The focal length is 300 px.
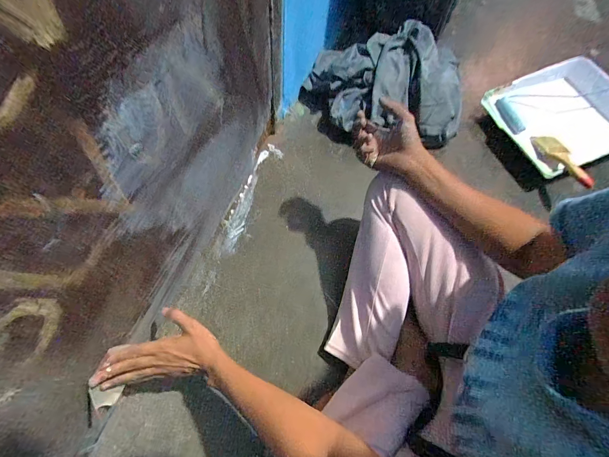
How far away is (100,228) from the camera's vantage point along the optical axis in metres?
0.319

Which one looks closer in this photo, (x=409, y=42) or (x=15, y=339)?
(x=15, y=339)

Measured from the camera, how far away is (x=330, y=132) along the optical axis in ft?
2.612

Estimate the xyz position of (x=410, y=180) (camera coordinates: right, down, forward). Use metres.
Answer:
(0.170, -0.076, 0.480)

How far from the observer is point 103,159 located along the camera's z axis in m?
0.287

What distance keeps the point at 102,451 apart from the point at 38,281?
39.9 centimetres

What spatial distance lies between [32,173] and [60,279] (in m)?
0.116

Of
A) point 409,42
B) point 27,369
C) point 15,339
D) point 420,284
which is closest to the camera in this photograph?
point 15,339

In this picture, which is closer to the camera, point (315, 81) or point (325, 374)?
point (325, 374)

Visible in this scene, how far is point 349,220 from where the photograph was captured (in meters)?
0.691

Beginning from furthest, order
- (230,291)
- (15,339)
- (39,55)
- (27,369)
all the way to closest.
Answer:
(230,291), (27,369), (15,339), (39,55)

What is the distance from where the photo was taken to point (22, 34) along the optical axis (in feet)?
0.623

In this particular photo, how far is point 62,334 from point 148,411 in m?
0.288

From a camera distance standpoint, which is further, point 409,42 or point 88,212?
point 409,42

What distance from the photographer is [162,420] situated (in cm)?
52.5

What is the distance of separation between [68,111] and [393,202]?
16.85 inches

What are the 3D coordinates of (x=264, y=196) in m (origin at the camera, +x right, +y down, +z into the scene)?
(-0.096, -0.075, 0.713)

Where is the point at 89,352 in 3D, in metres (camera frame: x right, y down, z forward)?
(-0.277, 0.160, 0.387)

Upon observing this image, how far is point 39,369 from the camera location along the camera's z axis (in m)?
0.313

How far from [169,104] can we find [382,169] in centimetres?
33.1

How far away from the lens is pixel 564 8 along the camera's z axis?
3.284 feet

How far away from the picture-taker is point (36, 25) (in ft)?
0.640

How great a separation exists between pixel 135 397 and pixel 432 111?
89.2cm
